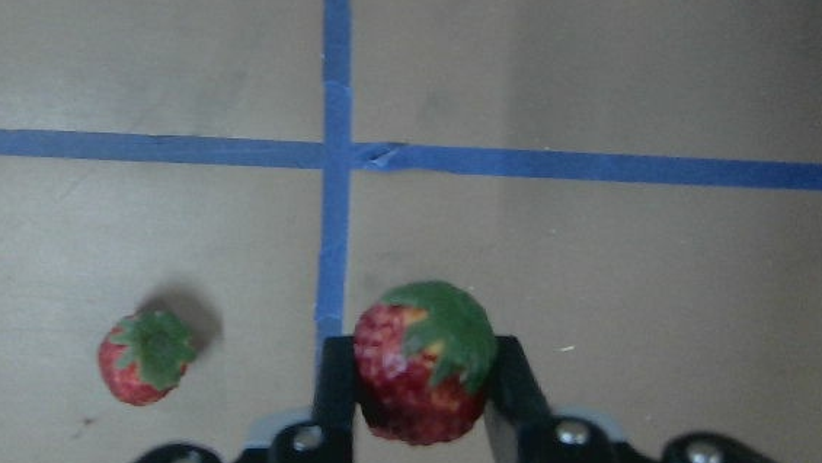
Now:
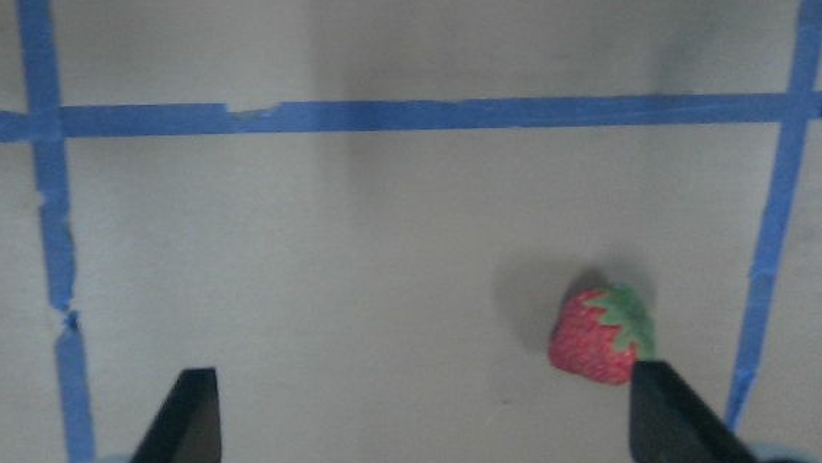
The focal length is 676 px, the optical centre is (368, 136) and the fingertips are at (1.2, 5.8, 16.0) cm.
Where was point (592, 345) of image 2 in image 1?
[103, 362]
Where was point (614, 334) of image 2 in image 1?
[118, 352]
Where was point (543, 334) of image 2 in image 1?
[96, 351]
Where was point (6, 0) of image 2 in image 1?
out of view
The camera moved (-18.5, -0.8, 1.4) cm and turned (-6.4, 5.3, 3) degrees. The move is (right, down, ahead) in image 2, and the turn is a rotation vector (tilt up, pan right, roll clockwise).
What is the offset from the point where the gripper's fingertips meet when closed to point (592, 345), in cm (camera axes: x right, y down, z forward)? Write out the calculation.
In image 1: (103, 362)
Lens distortion: small
Without the rotation = (103, 362) rotated by (6.4, -5.3, -3) degrees = (48, 303)
Disparity in x = 48 - 592 = -544 px
Pixels from centre = 48 - 368 = -320 px
Depth = (focal length · move right - pixels from centre · move ahead) / disparity = (676 · (-18.5) - (-320) · 1.4) / (-544) = (-12506 - (-448)) / (-544) = -12058 / (-544) = 22.2 cm
Right of the camera = (x - centre x) · depth / focal length = (592 - 368) · 22.2 / 676 = 7.4 cm
Down from the camera = (y - centre y) · depth / focal length = (345 - 136) · 22.2 / 676 = 6.9 cm
From the fingertips = (right, down, depth) - fingertips = (7.4, 6.9, 22.2) - (1.2, 5.8, 16.0) = (6.2, 1.1, 6.2) cm
Between the fingers? no
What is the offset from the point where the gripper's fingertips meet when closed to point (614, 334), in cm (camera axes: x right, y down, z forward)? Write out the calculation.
In image 1: (118, 352)
Lens distortion: small
Without the rotation = (118, 352) rotated by (6.4, -5.3, -3) degrees = (63, 292)
Disparity in x = 63 - 614 = -551 px
Pixels from centre = 63 - 368 = -305 px
Depth = (focal length · move right - pixels from centre · move ahead) / disparity = (676 · (-18.5) - (-305) · 1.4) / (-551) = (-12506 - (-427)) / (-551) = -12079 / (-551) = 21.9 cm
Right of the camera = (x - centre x) · depth / focal length = (614 - 368) · 21.9 / 676 = 8.0 cm
Down from the camera = (y - centre y) · depth / focal length = (334 - 136) · 21.9 / 676 = 6.4 cm
From the fingertips = (right, down, depth) - fingertips = (8.0, 6.4, 21.9) - (1.2, 5.8, 16.0) = (6.8, 0.6, 5.9) cm
Between the fingers? no
